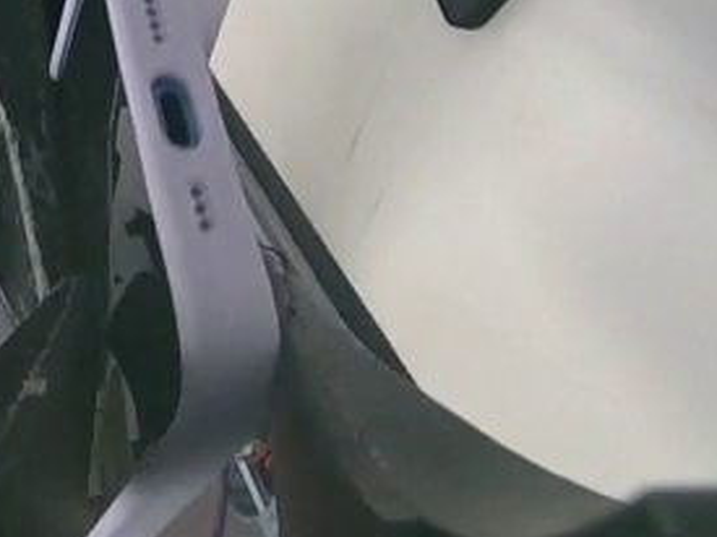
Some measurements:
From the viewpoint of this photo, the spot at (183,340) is eleven centimetres away.
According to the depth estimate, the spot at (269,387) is twelve centimetres from the camera.
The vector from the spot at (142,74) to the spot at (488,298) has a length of thirty-six centimetres.
